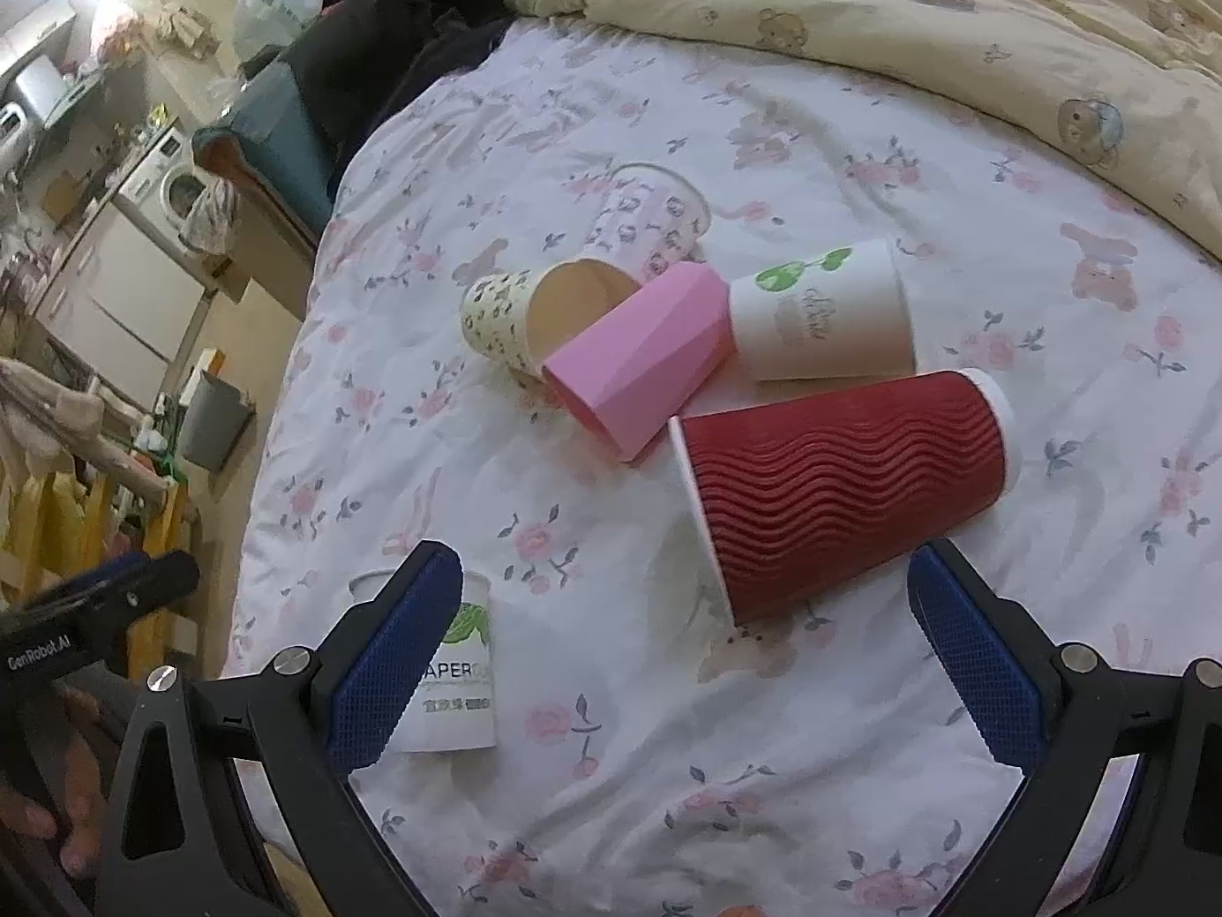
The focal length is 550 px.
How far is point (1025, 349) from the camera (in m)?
0.239
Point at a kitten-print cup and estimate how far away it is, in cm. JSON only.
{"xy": [517, 319], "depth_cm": 27.3}
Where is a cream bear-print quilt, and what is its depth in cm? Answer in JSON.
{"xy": [1066, 0], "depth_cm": 30.8}
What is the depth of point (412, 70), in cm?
76.1
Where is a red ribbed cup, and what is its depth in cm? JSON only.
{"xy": [811, 490], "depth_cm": 17.3}
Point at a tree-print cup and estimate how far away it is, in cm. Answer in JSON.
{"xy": [826, 315], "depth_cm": 23.3}
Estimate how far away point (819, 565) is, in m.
0.176
